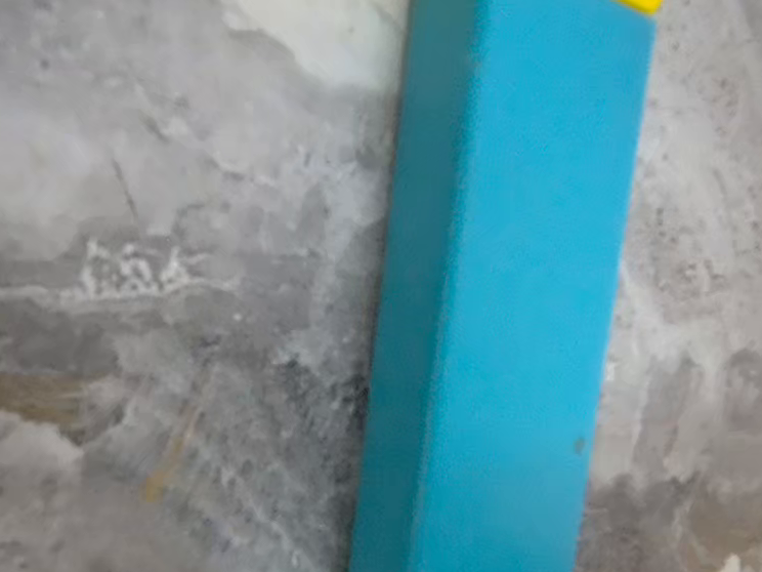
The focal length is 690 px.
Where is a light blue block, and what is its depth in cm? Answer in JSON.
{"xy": [526, 52], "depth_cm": 7.8}
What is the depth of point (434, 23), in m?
0.082
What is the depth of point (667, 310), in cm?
12.0
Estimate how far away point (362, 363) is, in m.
0.092
